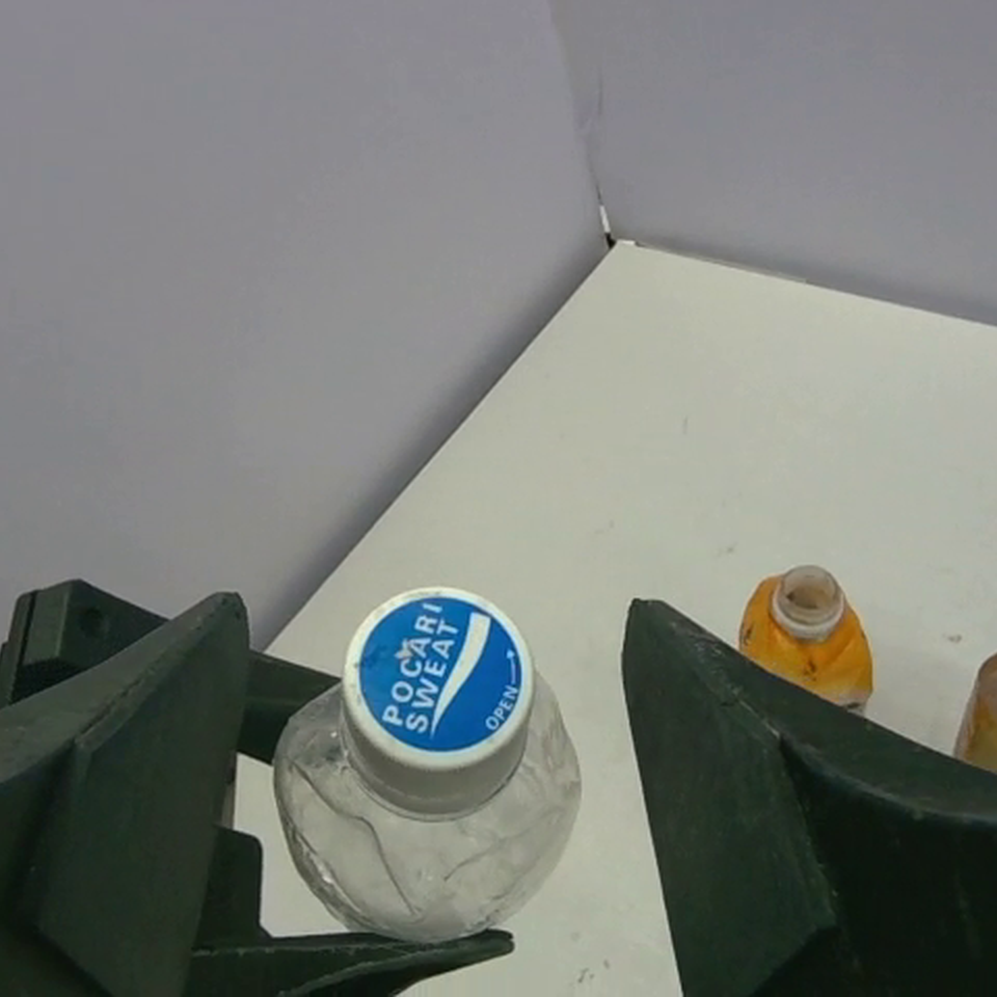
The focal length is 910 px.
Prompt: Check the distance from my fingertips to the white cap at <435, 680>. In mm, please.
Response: 19 mm

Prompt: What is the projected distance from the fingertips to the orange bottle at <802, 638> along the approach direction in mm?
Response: 136 mm

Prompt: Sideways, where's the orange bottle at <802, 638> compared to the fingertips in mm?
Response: 167 mm to the right

